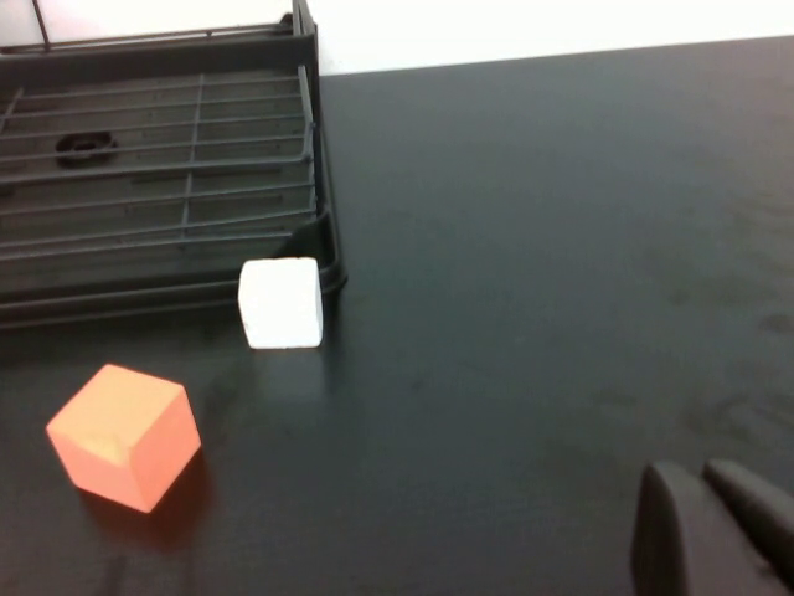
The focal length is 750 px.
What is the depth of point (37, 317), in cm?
39.1
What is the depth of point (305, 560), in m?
0.293
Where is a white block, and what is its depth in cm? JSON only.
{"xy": [279, 297], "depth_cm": 36.6}
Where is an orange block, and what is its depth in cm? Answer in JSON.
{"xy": [125, 435], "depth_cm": 28.9}
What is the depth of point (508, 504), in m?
0.313
